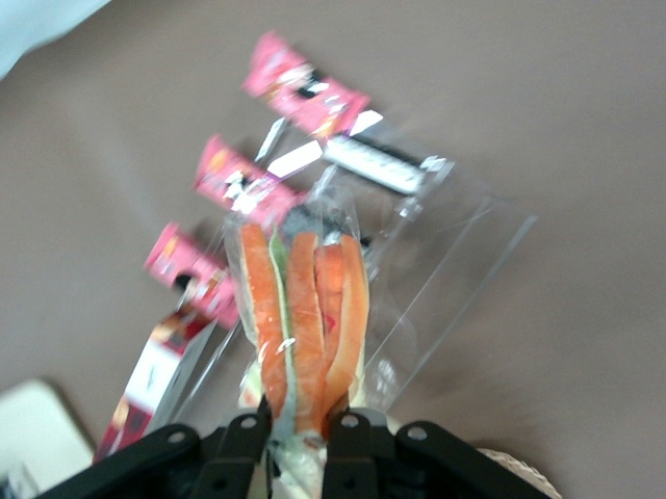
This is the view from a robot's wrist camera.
Give the depth of pixel 114,378 relative to the camera. Measure in millimeters. No need to be exact.
Answer: The depth is 563 mm.
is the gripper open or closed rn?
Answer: Partly open
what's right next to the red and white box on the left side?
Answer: One of the pink packets is right next to it, just above it in the view.
Can you tell me whether the sandwich at 302,322 or pixel 310,107 is closer to the camera?
Answer: The sandwich at 302,322 sits closer.
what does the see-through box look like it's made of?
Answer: It looks like clear plastic, possibly acrylic.
